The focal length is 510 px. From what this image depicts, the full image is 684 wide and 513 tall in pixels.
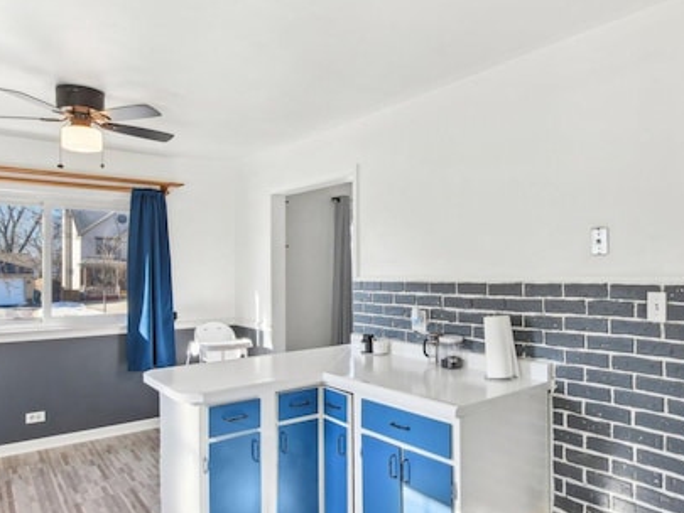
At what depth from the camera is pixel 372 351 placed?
329 centimetres

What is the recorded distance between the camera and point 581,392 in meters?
2.21

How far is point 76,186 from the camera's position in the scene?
4.70 meters

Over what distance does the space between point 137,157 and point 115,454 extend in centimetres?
259

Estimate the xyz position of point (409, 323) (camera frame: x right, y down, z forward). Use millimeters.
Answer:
(434, 420, 3185)

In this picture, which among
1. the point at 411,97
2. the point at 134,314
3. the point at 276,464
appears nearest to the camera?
the point at 276,464

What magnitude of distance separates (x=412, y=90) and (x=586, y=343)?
5.83ft

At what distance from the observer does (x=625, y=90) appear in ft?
6.86

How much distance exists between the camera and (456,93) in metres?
2.90

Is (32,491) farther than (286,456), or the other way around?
(32,491)

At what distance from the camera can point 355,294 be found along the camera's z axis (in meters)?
3.69

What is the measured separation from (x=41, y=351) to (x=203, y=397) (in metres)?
2.87

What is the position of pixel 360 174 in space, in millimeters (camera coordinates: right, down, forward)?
(147, -576, 3661)

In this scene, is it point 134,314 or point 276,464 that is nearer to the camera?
point 276,464

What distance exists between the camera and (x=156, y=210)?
16.4ft

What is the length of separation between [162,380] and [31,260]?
2682 mm

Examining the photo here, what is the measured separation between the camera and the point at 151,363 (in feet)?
15.8

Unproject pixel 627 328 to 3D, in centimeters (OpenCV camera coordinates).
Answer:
(122, 31, 205)

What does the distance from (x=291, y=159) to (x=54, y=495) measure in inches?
117

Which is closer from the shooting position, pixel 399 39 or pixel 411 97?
pixel 399 39

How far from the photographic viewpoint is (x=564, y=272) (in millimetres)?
2304

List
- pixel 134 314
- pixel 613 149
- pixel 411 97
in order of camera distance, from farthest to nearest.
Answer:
pixel 134 314, pixel 411 97, pixel 613 149

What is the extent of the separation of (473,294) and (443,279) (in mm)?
253
